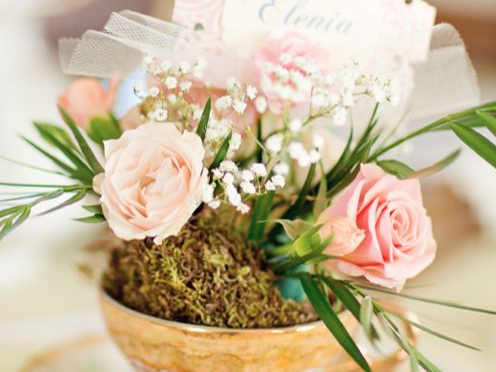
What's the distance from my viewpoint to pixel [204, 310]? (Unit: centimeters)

56.9

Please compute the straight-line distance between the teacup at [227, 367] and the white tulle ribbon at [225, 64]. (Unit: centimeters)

10.3

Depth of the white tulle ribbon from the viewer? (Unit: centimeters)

58.0

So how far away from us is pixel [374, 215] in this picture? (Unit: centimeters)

54.7

